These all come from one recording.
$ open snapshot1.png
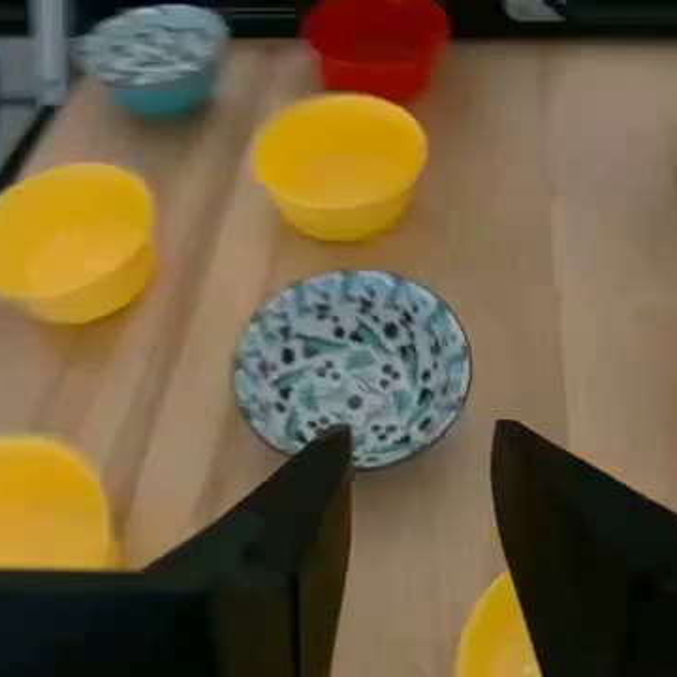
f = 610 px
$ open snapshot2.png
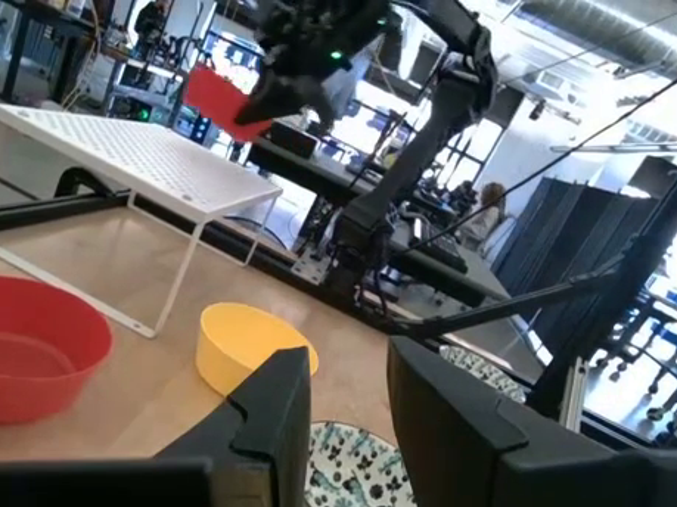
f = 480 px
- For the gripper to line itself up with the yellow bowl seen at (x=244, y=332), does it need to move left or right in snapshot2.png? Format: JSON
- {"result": "left"}
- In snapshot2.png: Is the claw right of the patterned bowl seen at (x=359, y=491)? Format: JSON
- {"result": false}
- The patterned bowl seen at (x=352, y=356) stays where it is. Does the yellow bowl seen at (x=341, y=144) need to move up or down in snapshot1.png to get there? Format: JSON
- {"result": "down"}
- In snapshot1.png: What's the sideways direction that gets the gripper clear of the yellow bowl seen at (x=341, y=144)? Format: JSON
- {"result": "right"}
